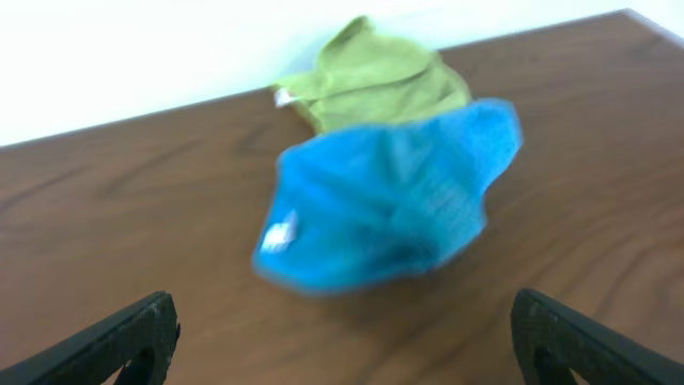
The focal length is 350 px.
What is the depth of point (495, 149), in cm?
27.9
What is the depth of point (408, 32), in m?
0.413
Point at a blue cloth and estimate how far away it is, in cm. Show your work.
Pixel: (381, 188)
Opposite edges: (370, 124), (404, 275)
Size in the image = sqrt((404 - 370)^2 + (275 - 124)^2) = 155 px
Real size ≈ 13.0 cm
Depth = focal length * real size / size in the image = 350 * 13.0 / 155 = 29.4 cm
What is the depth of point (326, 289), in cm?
26.3
